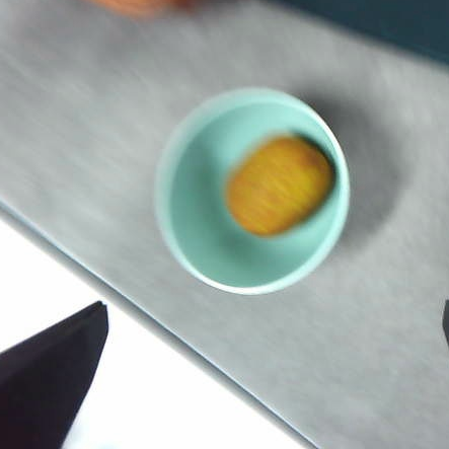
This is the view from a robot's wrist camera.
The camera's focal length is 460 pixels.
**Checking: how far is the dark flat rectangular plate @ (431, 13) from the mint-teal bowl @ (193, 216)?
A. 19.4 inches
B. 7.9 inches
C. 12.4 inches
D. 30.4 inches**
B. 7.9 inches

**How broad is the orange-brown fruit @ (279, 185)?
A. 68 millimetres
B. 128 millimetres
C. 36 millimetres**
A. 68 millimetres

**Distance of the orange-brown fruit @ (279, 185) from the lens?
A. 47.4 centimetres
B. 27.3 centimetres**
B. 27.3 centimetres

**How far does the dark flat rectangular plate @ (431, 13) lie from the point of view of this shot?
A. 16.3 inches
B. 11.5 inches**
B. 11.5 inches

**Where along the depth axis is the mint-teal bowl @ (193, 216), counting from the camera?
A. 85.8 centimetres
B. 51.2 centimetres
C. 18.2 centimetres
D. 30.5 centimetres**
D. 30.5 centimetres

